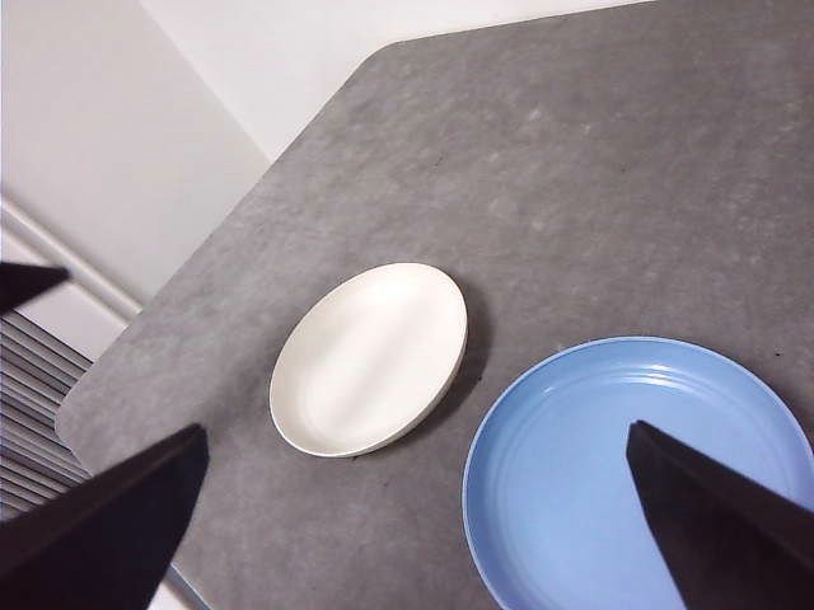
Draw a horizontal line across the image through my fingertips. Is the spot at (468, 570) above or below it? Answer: Below
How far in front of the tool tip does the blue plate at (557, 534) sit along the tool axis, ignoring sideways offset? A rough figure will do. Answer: 7 in
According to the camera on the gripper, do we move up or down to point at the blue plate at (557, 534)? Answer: Down
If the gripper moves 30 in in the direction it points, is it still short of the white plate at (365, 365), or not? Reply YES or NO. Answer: NO
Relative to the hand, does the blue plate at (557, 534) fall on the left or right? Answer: Right
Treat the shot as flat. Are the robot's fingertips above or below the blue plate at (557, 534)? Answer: Above
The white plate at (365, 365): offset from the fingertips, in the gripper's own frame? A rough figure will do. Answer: Left: 2 in / down: 7 in / forward: 14 in
